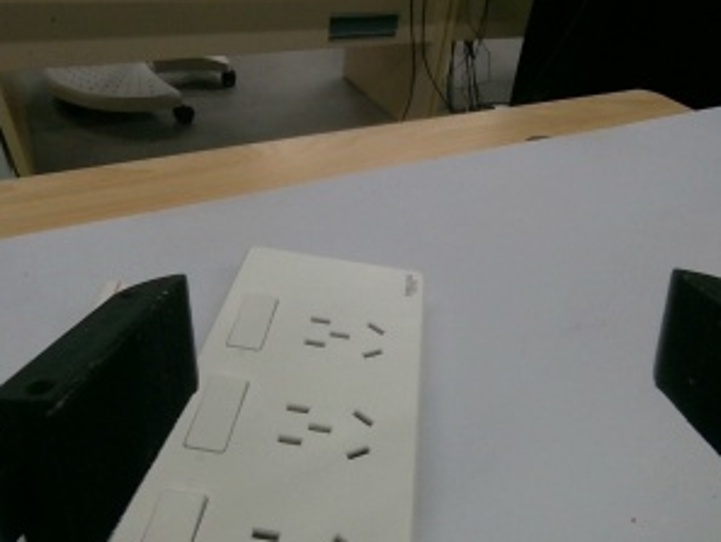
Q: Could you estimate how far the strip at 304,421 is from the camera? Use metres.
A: 0.185
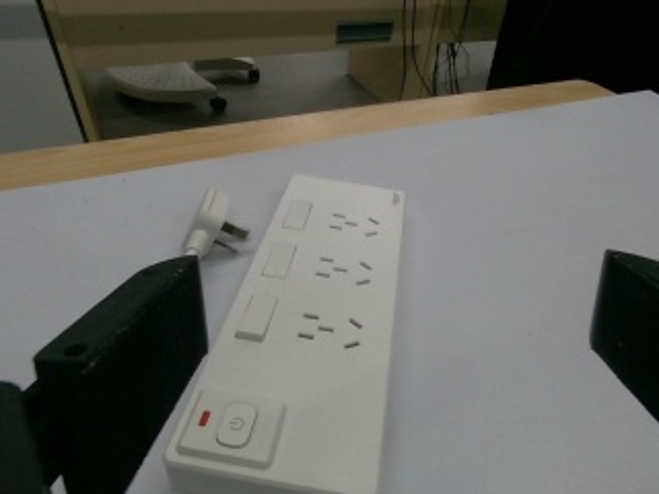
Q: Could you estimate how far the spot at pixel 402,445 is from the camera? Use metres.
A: 0.211
